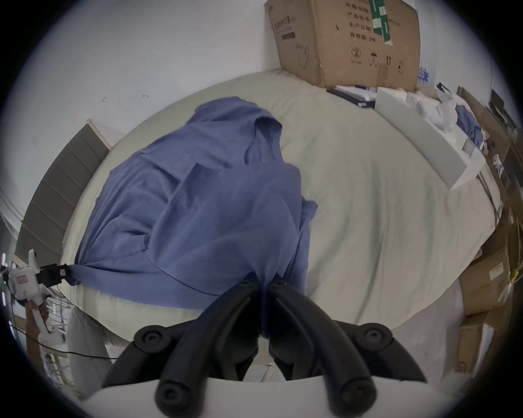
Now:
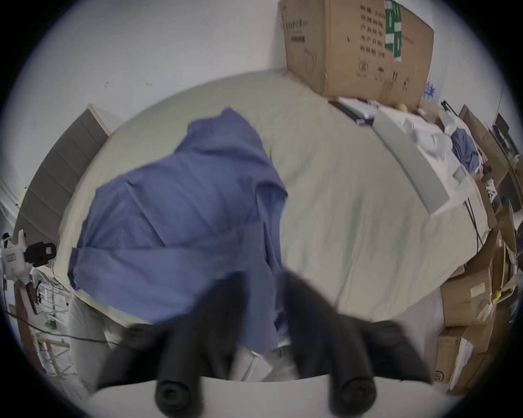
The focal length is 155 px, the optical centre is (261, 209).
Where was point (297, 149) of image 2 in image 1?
[301, 133]
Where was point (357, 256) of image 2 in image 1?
[385, 236]
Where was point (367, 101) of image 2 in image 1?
[365, 87]
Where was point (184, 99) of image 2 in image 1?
[181, 106]
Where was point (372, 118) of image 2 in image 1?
[373, 100]
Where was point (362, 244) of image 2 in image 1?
[389, 222]
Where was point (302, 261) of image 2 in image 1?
[324, 250]
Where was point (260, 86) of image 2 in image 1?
[256, 84]
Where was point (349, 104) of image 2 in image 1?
[348, 90]
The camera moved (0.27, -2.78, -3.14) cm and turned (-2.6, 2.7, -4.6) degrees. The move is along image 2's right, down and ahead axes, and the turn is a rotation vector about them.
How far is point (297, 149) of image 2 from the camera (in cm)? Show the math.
In image 1: (301, 133)
Lens distortion: too large to triangulate
Depth by eye ~ 28.4 cm
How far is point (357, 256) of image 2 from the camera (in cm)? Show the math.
In image 1: (385, 236)
Lens distortion: too large to triangulate
Depth by eye ~ 17.6 cm
